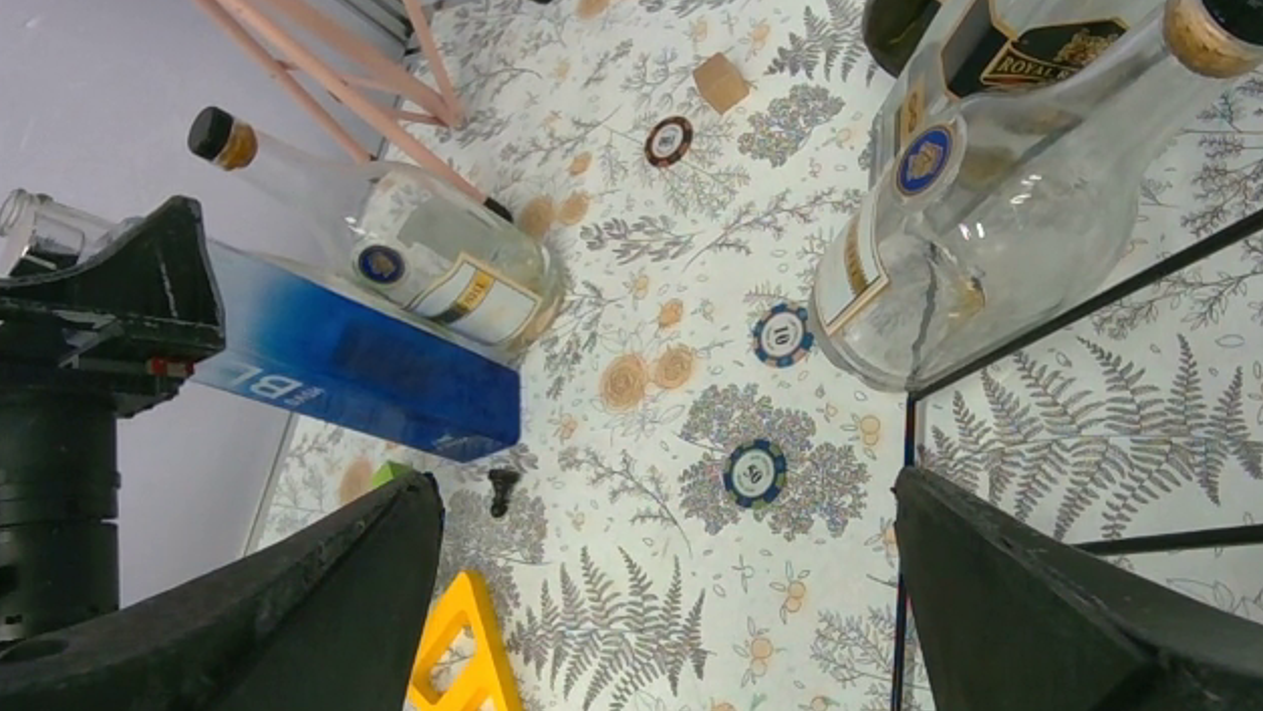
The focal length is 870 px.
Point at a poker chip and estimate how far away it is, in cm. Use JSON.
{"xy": [754, 474], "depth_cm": 49.7}
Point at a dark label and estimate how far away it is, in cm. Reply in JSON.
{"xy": [998, 57], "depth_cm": 33.6}
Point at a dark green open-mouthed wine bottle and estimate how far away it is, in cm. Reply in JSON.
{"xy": [897, 5], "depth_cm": 44.7}
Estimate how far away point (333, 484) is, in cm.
73.2
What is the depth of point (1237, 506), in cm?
35.9
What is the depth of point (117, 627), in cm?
8.2
